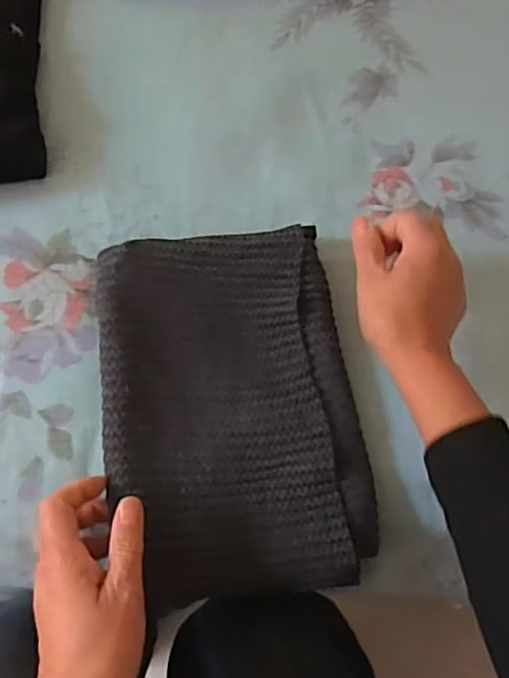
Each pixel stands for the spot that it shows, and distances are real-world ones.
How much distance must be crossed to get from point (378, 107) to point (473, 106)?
0.291 feet

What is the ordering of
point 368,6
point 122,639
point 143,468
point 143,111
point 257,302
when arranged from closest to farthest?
point 122,639
point 143,468
point 257,302
point 143,111
point 368,6

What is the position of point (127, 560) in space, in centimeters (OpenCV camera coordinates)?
(-7.6, 13.2, 37.5)

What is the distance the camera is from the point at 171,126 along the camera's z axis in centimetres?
57.4

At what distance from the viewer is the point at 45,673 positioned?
34.8cm

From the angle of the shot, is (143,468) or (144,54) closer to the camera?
(143,468)

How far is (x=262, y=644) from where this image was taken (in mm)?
450

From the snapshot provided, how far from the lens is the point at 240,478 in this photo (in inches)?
17.65

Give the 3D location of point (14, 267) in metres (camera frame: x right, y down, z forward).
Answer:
(-0.193, -0.057, 0.503)

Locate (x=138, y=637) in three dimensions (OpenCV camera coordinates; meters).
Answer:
(-0.067, 0.171, 0.361)

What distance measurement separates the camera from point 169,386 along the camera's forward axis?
462 mm

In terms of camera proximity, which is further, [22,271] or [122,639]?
[22,271]

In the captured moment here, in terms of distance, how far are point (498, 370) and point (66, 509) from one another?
0.340m

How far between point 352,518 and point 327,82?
40.6 cm

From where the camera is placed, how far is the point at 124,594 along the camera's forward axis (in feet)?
1.178

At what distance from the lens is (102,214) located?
1.752 ft

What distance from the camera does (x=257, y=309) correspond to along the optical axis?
0.488 meters

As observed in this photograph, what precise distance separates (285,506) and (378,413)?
0.328 ft

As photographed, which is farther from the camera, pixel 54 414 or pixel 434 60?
pixel 434 60

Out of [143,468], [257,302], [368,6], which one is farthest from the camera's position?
[368,6]

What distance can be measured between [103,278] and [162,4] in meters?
0.325

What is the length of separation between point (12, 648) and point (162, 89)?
474 mm

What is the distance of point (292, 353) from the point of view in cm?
48.0
